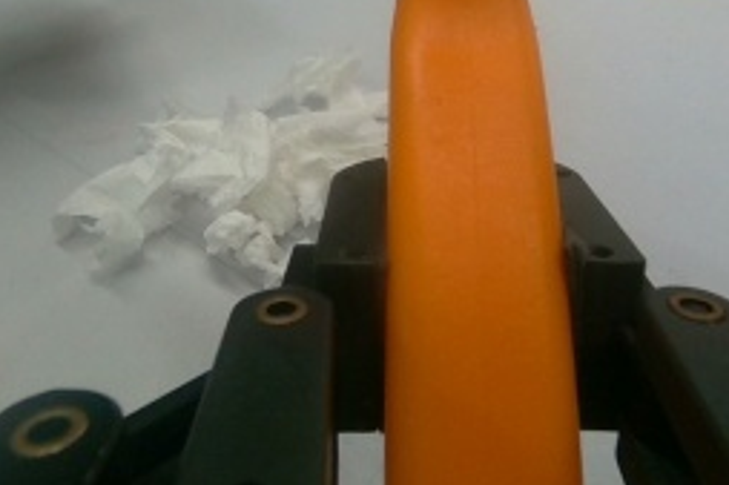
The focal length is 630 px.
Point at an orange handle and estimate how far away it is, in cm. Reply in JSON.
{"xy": [483, 400], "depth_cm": 7.0}
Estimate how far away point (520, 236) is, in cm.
7.8
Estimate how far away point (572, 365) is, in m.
0.074
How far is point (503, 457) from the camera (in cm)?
6.7
